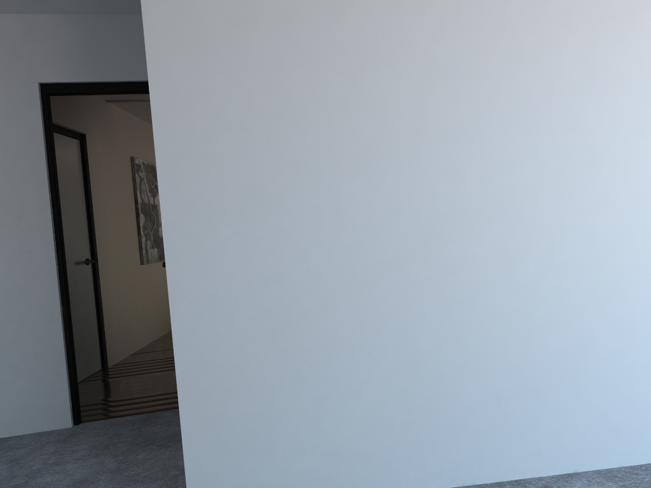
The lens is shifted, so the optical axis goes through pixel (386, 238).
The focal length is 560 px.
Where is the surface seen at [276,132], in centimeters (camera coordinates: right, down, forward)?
(-42, -41, 216)

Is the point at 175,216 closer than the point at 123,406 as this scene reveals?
Yes

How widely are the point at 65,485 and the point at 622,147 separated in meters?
2.87

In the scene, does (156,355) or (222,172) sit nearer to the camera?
(222,172)

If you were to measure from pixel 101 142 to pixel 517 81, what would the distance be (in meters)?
4.42

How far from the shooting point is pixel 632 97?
2.27 metres

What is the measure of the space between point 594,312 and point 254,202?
56.3 inches

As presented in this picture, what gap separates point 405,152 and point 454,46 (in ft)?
1.52

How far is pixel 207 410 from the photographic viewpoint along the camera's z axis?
7.06ft

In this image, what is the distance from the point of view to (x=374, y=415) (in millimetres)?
2206

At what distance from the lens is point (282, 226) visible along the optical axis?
216 centimetres

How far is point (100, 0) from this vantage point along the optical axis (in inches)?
128

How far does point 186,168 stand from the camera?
2131mm

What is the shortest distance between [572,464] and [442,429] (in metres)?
0.56

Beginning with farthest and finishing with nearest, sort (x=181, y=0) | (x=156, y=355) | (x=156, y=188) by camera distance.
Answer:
(x=156, y=188), (x=156, y=355), (x=181, y=0)

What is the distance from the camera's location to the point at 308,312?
2179 mm

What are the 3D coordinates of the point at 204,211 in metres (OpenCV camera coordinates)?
(-0.70, -0.10, 2.14)

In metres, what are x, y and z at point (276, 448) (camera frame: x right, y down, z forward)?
(-0.43, 0.82, 2.18)

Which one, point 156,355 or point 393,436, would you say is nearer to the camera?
point 393,436

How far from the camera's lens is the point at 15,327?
131 inches

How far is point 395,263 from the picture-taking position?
2.20 meters

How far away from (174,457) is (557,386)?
6.21 ft

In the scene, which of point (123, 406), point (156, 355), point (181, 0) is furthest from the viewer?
point (156, 355)
